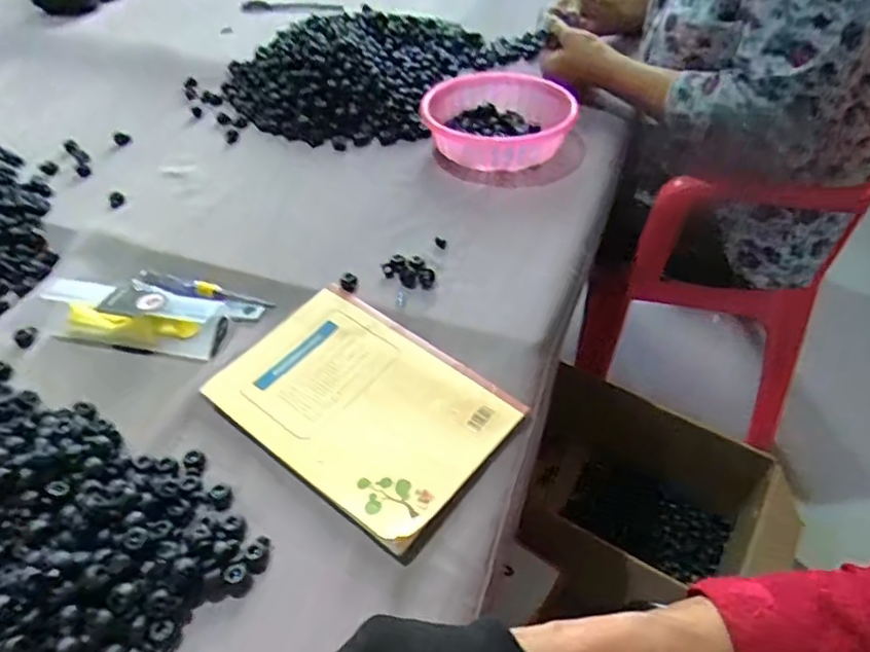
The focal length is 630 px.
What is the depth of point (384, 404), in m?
0.47
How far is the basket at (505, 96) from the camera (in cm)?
70.5
